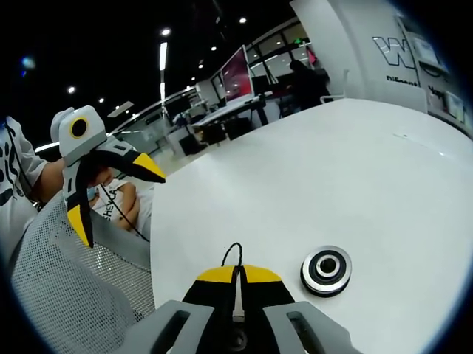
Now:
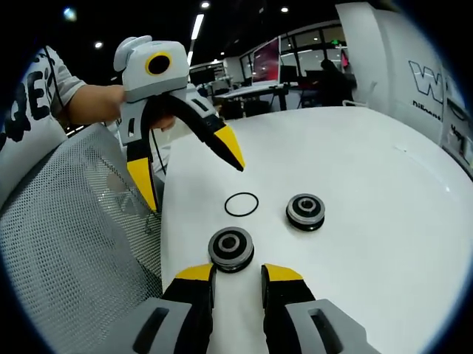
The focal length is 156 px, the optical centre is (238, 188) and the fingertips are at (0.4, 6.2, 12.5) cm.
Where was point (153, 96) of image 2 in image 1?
[84, 155]
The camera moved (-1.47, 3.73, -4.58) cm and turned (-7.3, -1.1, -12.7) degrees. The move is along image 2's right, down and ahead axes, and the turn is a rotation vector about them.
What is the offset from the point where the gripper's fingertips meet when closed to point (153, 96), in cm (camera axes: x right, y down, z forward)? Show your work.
Match in image 1: (84, 155)
Lens distortion: too large to triangulate
Depth by eye ≈ 13.7 cm
Right of the camera ≈ -9.7 cm
Down from the camera ≈ -10.6 cm
From the fingertips = (right, down, depth) − fingertips = (-9.7, -10.6, 13.7) − (0.4, 6.2, 12.5) = (-10.1, -16.8, 1.2) cm
Between the fingers? no
